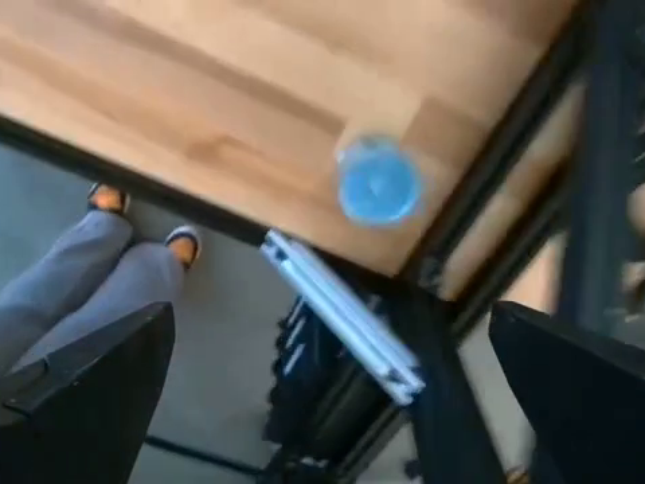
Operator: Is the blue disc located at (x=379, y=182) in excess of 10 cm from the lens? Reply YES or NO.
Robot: YES
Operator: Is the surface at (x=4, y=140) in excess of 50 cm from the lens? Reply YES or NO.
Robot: NO
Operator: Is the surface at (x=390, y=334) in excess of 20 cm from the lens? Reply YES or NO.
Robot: YES
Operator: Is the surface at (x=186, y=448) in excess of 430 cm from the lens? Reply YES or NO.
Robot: NO
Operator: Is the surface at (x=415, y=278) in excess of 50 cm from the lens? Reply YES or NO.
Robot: NO
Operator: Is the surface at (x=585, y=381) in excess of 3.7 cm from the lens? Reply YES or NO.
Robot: YES
